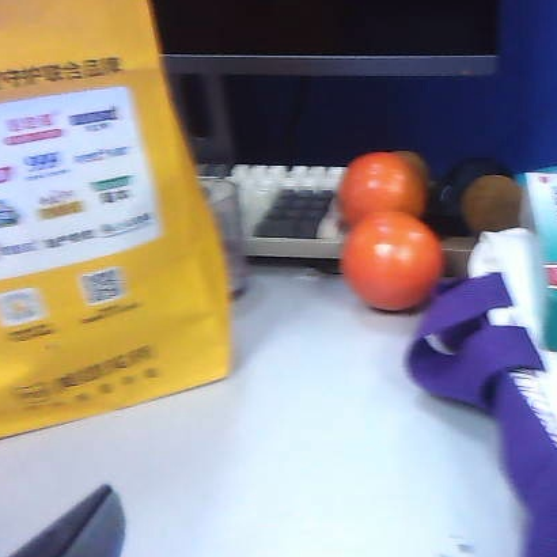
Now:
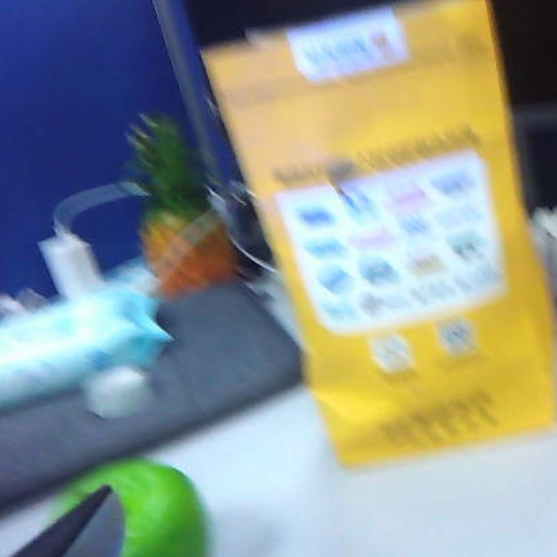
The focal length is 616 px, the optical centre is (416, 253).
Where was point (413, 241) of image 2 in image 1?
[45, 181]
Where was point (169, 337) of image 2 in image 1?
out of view
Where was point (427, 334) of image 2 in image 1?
[65, 285]
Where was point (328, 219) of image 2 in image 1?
out of view
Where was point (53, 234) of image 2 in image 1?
out of view
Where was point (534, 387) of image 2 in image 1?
[201, 337]
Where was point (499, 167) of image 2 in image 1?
[149, 102]
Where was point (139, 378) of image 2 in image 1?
out of view
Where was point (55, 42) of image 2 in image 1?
out of view
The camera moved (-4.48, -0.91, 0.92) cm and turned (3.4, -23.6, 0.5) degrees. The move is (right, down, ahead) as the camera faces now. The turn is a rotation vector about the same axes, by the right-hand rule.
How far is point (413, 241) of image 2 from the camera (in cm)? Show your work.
Same point in image 1: (45, 181)
Lens distortion: small
Without the rotation = (45, 181) rotated by (-3.4, 23.6, -0.5) degrees = (336, 227)
Disparity in x = 336 - 413 = -77 px
Pixels from centre = 336 - 416 = -80 px
Depth = (focal length × move right - pixels from centre × move ahead) / disparity = (616 × (-4.48) - (-80) × 0.92) / (-77) = (-2759.68 - (-73.6)) / (-77) = -2686.08 / (-77) = 34.9 cm
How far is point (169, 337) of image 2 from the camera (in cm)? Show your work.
Same point in image 1: out of view, so can't triangulate
Depth ≈ 61.3 cm
